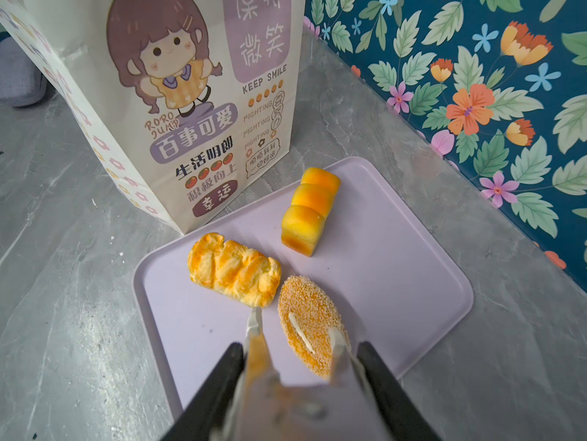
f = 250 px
| the golden seeded oval roll at (306, 316) distance from lens | 26 cm. |
| closer: point (327, 138) or the orange blocky loaf at (306, 210) | The orange blocky loaf at (306, 210). |
| camera-nearest of the braided glazed roll at (234, 271) and point (250, 370) | Point (250, 370). |
| range to point (467, 136) | 44 cm. |
| shallower of point (314, 293) and point (360, 399) | Point (360, 399). |
